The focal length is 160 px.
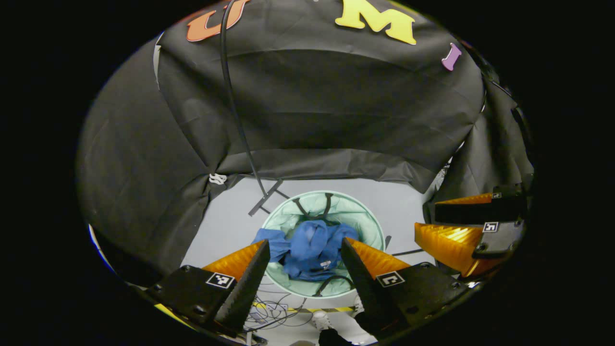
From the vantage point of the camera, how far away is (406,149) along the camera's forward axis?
33.5 centimetres

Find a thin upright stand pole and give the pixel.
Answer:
[234,110]

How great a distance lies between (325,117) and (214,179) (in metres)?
0.386

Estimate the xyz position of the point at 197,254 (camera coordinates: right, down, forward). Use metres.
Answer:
(-0.320, 0.259, 0.305)

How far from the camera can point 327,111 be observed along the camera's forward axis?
27.0 centimetres

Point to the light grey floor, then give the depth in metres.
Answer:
(225, 225), 0.368 metres

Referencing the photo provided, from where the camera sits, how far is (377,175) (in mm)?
410

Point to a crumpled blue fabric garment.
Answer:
[307,247]

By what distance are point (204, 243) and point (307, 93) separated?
49.3cm

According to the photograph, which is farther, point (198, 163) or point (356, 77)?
point (198, 163)

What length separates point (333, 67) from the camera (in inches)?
7.34

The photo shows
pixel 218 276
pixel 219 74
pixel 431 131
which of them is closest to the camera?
pixel 218 276

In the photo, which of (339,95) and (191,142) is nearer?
(339,95)

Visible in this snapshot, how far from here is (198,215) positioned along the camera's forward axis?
0.367m

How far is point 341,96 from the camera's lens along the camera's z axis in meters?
0.238

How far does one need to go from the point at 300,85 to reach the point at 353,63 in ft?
0.335

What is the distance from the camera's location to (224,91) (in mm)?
219

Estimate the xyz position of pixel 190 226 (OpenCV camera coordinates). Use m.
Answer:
(-0.352, 0.169, 0.340)

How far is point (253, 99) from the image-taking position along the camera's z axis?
0.237m

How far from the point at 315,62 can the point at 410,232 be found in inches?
19.02
